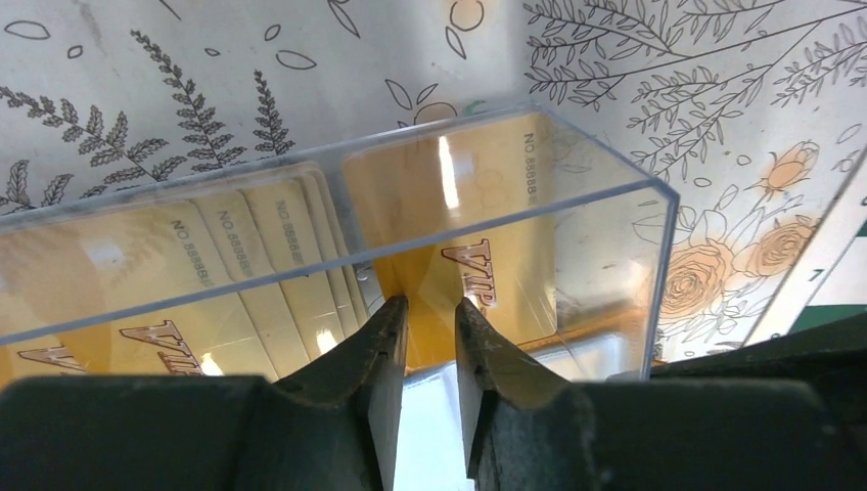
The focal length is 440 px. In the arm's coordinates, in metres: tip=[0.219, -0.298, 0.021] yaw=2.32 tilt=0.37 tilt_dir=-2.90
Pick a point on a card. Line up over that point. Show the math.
Card: at (224, 210)
Where the gripper would land: (428, 304)
Gap right in the picture ≈ -0.057 m
Gap up in the picture ≈ 0.038 m
Picture right, in the arm's axes = (cos(yaw), sin(yaw)) = (cos(2.32), sin(2.32)) = (-0.681, 0.732)
Picture up, in the arm's axes = (-sin(yaw), cos(yaw)) = (-0.732, -0.681)
Move = gap right × picture right + gap up × picture up = -0.057 × (-0.681, 0.732) + 0.038 × (-0.732, -0.681) = (0.011, -0.068) m
New position = tip + move = (0.219, -0.298) + (0.011, -0.068) = (0.230, -0.366) m
Distance to move = √(0.011² + (-0.068)²) = 0.069 m
Already lined up (within 0.02 m)? 0.069 ≥ 0.02, so no
